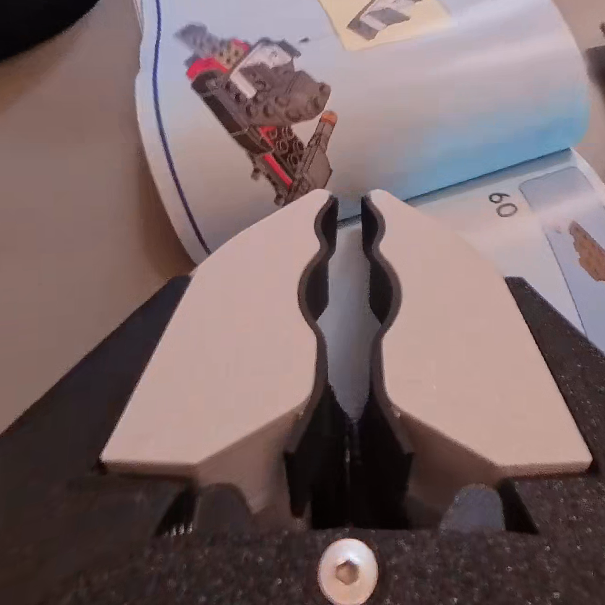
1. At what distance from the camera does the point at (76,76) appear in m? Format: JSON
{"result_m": 0.181}
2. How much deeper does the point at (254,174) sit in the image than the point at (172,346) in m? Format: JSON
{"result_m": 0.062}
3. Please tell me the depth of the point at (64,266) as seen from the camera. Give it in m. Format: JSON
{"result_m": 0.170}
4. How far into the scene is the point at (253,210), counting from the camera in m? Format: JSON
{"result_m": 0.150}
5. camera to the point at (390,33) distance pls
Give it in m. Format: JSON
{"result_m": 0.150}
